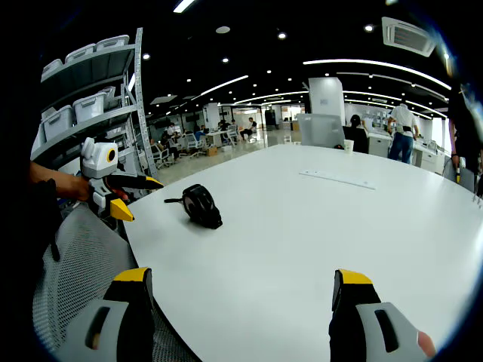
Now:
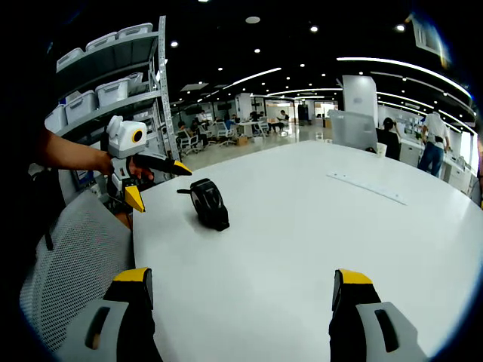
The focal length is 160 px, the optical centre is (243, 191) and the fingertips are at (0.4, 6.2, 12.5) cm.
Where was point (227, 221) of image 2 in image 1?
[220, 220]
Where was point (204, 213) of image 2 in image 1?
[198, 215]
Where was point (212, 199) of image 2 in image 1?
[206, 200]
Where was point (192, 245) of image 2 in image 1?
[188, 247]
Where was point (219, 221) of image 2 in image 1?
[213, 220]
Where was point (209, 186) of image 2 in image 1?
[201, 190]
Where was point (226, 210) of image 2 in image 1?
[217, 211]
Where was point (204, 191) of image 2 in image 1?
[197, 194]
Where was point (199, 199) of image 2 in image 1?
[193, 202]
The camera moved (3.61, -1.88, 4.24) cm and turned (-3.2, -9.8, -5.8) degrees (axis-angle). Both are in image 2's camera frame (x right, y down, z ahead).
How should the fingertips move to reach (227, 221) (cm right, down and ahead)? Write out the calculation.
Same point in image 1: (220, 220)
Lens distortion: small
Corrected for the turn = (220, 220) rotated by (3.2, 9.8, 5.8) degrees = (245, 210)
Shift in x = 245 − 227 = 18 px
Pixels from centre = 245 − 243 = 2 px
Depth = (focal length × move right − pixels from centre × move ahead) / shift = (160 × 3.61 − 2 × 4.24) / 18 = (577.6 − 8.48) / 18 = 569.12 / 18 = 31.6 cm
Right of the camera ≈ -3.4 cm
Down from the camera ≈ 6.0 cm
Offset = (right, down, depth) − fingertips = (-3.4, 6.0, 31.6) − (0.4, 6.2, 12.5) = (-3.8, -0.2, 19.1) cm
Is that point where the fingertips would close? no
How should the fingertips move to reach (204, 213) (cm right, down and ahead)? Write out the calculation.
Same point in image 1: (198, 215)
Lens distortion: small
Corrected for the turn = (198, 215) rotated by (3.2, 9.8, 5.8) degrees = (225, 202)
Shift in x = 225 − 204 = 21 px
Pixels from centre = 225 − 243 = -18 px
Depth = (focal length × move right − pixels from centre × move ahead) / shift = (160 × 3.61 − (-18) × 4.24) / 21 = (577.6 − (-76.32)) / 21 = 653.92 / 21 = 31.1 cm
Right of the camera ≈ -7.8 cm
Down from the camera ≈ 4.4 cm
Offset = (right, down, depth) − fingertips = (-7.8, 4.4, 31.1) − (0.4, 6.2, 12.5) = (-8.2, -1.8, 18.6) cm
Is that point where the fingertips would close? no
